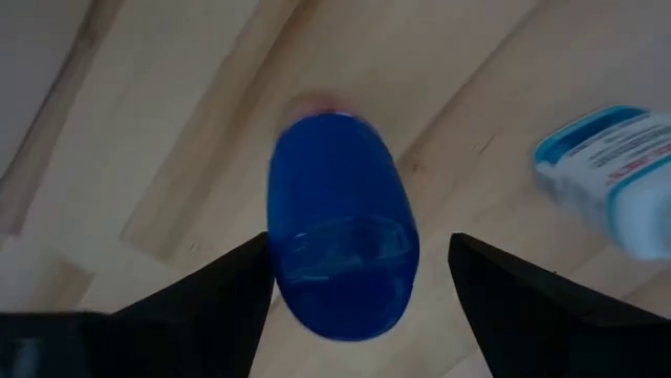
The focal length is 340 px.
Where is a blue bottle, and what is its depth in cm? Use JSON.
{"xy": [343, 239], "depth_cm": 8.8}
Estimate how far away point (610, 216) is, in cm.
12.8
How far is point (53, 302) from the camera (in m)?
0.197
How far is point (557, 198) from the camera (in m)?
0.176
